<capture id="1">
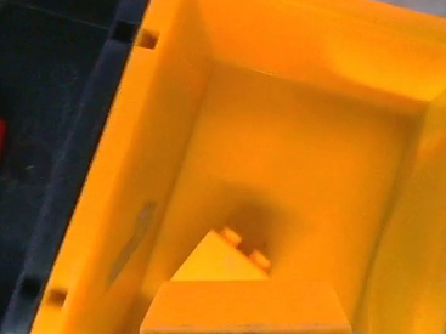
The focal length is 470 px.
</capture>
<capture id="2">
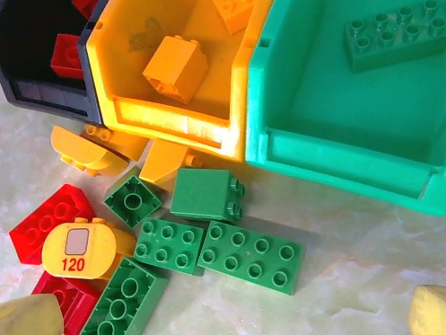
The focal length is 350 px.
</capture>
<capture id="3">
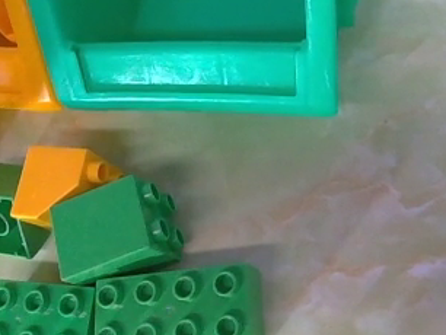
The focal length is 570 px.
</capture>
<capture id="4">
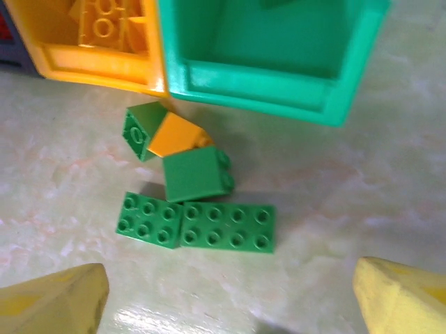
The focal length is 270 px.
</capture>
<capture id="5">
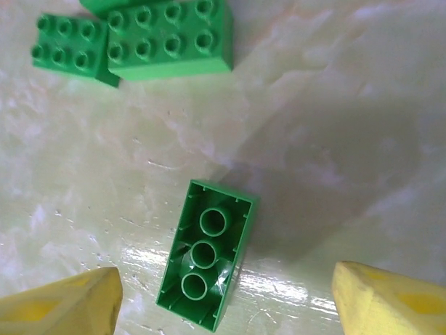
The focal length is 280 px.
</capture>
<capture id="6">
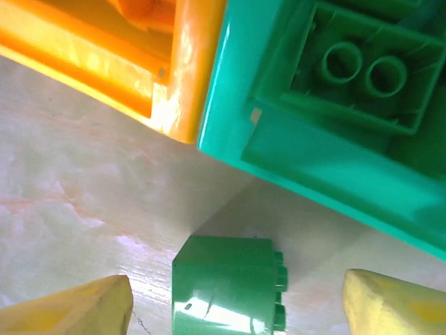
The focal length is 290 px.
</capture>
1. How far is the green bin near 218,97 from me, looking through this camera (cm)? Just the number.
7.9
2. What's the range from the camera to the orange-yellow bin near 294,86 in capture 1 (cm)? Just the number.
22.5
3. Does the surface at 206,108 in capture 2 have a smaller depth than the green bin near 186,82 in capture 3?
no
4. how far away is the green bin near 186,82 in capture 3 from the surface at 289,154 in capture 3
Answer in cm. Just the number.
5.4
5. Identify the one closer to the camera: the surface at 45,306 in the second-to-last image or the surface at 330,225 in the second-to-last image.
surface at 45,306 in the second-to-last image
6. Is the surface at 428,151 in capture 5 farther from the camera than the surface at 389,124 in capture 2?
no
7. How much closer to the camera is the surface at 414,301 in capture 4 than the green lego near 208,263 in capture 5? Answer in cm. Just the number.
7.0
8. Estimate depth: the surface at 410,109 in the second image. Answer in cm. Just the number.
23.7
